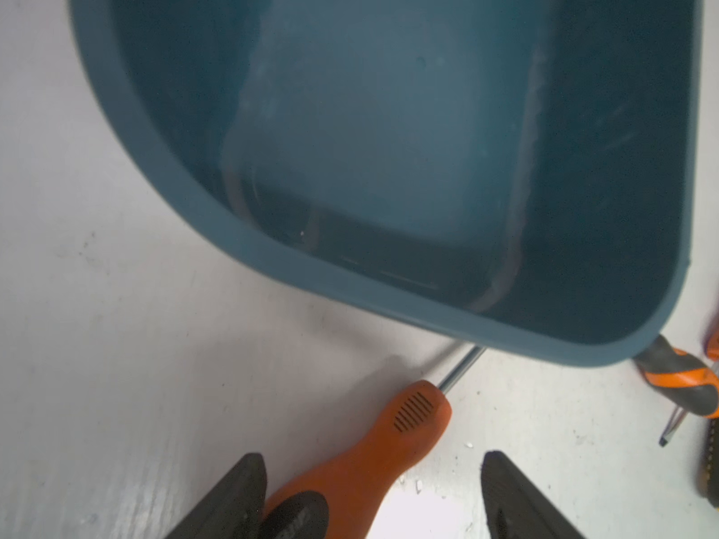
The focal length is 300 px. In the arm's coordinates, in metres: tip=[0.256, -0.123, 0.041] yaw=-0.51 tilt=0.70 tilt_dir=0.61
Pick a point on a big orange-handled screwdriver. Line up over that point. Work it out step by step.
Big orange-handled screwdriver: at (352, 479)
Going straight down, the gripper lands at: (330, 428)
Error right in the image: about 0.003 m
Error up in the image: about -0.012 m
Image right, in the arm's axes = (cos(yaw), sin(yaw)) = (cos(-0.51), sin(-0.51)) = (0.873, -0.488)
Image up, in the arm's axes = (-sin(yaw), cos(yaw)) = (0.488, 0.873)
Move = error right * image right + error up * image up = 0.003 * (0.873, -0.488) + (-0.012) * (0.488, 0.873) = (-0.003, -0.012) m
Goal = tip + move = (0.256, -0.123) + (-0.003, -0.012) = (0.253, -0.135) m
Distance to move = sqrt((-0.003)^2 + (-0.012)^2) = 0.012 m
Lined up before moving (within 0.02 m)? 0.012 < 0.02, so yes
